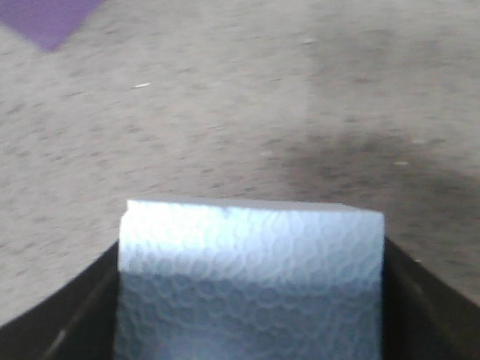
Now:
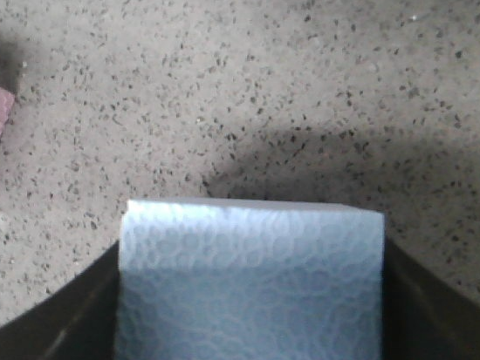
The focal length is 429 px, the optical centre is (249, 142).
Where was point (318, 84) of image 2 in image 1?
[81, 121]
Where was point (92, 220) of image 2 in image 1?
out of view
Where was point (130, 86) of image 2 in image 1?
out of view
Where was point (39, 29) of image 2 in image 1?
out of view
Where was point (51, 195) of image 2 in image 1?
out of view
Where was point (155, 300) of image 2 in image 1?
moved
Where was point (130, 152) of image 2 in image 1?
out of view
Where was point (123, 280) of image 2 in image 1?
on the gripper
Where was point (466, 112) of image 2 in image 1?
[164, 141]
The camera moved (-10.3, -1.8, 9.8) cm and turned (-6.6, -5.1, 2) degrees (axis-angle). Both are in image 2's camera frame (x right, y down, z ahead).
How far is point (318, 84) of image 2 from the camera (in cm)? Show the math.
In image 1: (81, 121)
Lens distortion: small
With the camera's turn undone = (81, 121) rotated by (6.6, 5.1, -2) degrees = (121, 77)
Shift in x = 121 - 318 = -197 px
Pixels from centre = 121 - 249 = -128 px
Depth = (focal length * move right - pixels from centre * move ahead) / shift = (429 * (-10.3) - (-128) * 9.8) / (-197) = (-4418.7 - (-1254.4)) / (-197) = -3164.3 / (-197) = 16.1 cm
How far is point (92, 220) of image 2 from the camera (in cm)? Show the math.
In image 1: out of view, so can't triangulate
Depth: about 17.9 cm
